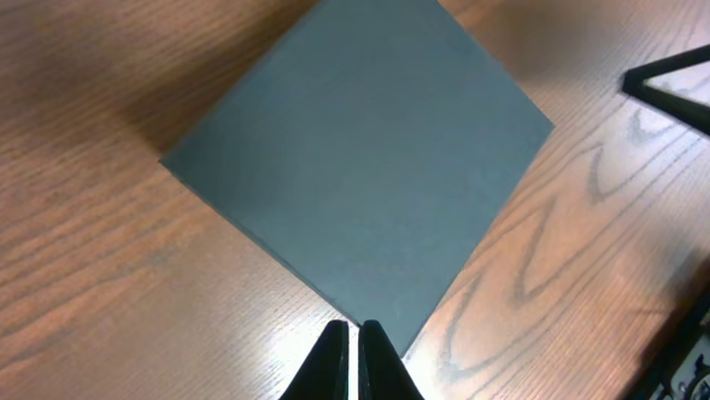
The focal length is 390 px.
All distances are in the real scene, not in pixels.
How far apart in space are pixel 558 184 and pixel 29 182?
44.1 centimetres

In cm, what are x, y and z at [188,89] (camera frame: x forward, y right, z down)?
(29.3, -12.5, -8.3)

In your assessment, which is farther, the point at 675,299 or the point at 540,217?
the point at 675,299

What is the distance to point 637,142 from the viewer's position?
1.402 feet

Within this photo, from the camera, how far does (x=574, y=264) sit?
1.270 ft

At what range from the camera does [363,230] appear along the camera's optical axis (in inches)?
9.32

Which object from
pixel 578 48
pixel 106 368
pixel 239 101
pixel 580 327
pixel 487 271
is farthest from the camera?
pixel 578 48

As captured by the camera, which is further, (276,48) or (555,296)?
(555,296)

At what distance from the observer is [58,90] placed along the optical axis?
0.876ft

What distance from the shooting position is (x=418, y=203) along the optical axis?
0.820ft

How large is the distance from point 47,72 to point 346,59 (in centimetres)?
20.8

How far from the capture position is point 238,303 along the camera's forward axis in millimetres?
290

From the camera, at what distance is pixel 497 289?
358 millimetres

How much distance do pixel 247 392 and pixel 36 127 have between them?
0.237 metres

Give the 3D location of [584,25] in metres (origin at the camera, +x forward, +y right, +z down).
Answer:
(0.419, 0.245, -0.187)

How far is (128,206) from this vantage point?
27.4 cm

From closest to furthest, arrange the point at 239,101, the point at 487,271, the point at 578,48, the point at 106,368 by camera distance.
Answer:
1. the point at 239,101
2. the point at 106,368
3. the point at 487,271
4. the point at 578,48

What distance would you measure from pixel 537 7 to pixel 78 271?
46.9cm

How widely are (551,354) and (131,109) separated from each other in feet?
1.371

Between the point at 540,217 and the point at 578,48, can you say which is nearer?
the point at 540,217

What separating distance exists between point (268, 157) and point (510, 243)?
251 millimetres

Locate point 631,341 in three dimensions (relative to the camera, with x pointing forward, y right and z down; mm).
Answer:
(401, 284, 146)

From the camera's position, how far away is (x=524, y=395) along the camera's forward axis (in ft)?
1.174
